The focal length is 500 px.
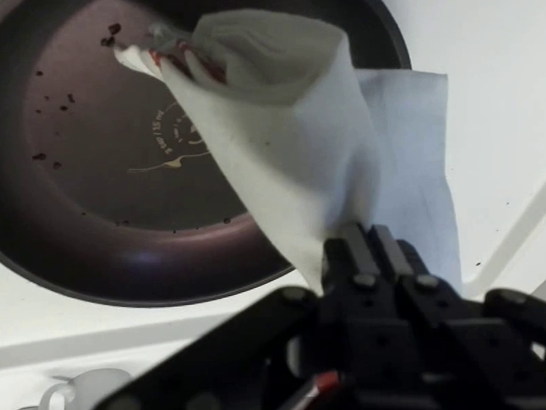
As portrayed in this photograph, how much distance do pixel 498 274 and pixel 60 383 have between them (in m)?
0.561

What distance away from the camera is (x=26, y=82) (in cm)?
32.2

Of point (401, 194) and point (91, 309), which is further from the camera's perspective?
point (91, 309)

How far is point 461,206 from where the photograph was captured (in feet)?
1.825

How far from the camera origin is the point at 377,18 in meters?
0.297

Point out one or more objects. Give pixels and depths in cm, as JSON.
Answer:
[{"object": "white towel", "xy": [272, 127], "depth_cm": 15.4}]

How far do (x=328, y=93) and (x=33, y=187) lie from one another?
29.7 centimetres

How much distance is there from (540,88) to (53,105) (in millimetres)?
417

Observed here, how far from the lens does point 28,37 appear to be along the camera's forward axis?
297 millimetres

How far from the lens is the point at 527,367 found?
0.092 metres

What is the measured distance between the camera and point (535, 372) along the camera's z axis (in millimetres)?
91

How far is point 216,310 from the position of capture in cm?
56.3

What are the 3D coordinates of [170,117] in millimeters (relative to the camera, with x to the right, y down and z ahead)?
(-77, -65, 372)

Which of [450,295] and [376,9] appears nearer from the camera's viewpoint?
[450,295]

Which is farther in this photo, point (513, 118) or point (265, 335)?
point (513, 118)

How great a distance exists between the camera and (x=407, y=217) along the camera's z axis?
0.557ft

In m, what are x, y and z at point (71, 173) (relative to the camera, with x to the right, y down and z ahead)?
(-0.153, -0.024, 0.380)

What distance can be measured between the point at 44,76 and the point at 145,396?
0.292 m
